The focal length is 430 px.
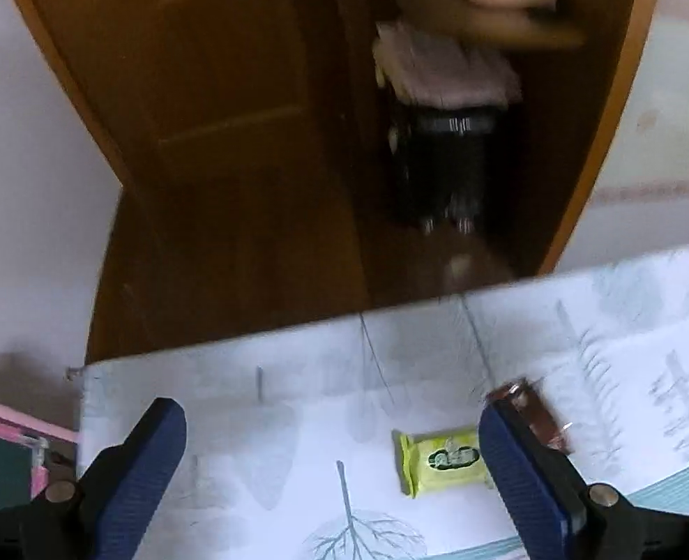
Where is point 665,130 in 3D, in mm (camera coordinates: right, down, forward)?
(633, -297, 629)

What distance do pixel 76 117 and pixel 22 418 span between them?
1039mm

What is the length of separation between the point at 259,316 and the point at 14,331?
25.23 inches

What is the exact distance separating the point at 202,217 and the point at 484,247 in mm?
882

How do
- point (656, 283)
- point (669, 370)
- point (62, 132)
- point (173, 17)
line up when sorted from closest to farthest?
point (669, 370), point (656, 283), point (173, 17), point (62, 132)

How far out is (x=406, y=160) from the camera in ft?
3.42

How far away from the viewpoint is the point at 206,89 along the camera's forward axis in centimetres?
113.9

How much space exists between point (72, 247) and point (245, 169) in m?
0.64

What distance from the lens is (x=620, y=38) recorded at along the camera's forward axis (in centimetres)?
46.3

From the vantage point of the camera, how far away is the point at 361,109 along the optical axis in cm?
121.7

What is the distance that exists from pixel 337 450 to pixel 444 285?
2.866ft

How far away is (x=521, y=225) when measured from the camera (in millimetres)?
1024

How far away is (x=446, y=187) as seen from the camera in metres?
1.07

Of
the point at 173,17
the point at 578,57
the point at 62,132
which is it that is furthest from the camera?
the point at 62,132

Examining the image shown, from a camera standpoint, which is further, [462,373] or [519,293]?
[519,293]

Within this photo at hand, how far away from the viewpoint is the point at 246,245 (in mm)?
1254

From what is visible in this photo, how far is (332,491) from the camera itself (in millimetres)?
295

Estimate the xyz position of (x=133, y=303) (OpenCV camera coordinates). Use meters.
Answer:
(-0.639, 0.070, 1.189)

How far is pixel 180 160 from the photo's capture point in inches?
53.26

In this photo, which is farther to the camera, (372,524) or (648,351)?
(648,351)

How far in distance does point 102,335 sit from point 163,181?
1.967 feet

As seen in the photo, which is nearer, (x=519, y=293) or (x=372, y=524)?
(x=372, y=524)

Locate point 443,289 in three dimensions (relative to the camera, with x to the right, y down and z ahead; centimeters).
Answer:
(26.6, 2.4, 112.7)
